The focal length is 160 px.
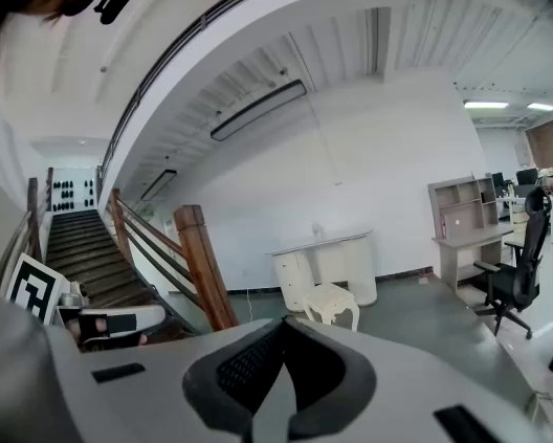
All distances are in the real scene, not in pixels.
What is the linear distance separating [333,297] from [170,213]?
3937 mm

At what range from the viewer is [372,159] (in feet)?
5.344

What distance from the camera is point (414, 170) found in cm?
142.0

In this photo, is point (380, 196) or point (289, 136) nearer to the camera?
point (380, 196)

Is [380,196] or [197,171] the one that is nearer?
[380,196]

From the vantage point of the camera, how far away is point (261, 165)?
228.8 cm

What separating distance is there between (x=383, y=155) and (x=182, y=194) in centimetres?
361.2

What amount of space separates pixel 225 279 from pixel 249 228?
112.7 cm

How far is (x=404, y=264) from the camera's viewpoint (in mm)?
1498

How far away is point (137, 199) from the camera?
10.711 ft

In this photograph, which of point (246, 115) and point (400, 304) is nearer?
point (400, 304)

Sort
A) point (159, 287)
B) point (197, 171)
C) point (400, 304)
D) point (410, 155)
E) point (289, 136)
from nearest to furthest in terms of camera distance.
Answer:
point (400, 304)
point (410, 155)
point (289, 136)
point (197, 171)
point (159, 287)

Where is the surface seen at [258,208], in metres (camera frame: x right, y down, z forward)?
(-0.271, -0.187, 2.346)

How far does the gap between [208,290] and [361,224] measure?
1.700 meters

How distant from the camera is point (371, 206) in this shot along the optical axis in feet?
5.464

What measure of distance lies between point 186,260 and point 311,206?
1.517m

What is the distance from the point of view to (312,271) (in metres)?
2.016

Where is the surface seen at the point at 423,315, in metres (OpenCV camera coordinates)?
(1.168, 0.719, 0.838)

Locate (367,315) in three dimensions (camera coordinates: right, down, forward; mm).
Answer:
(814, 834, 1153)

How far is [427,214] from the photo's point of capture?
1.373 meters

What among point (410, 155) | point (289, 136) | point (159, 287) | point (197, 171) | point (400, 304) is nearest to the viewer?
point (400, 304)

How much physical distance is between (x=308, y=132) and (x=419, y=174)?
1.438 meters

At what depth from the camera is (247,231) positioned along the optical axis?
2.455 meters
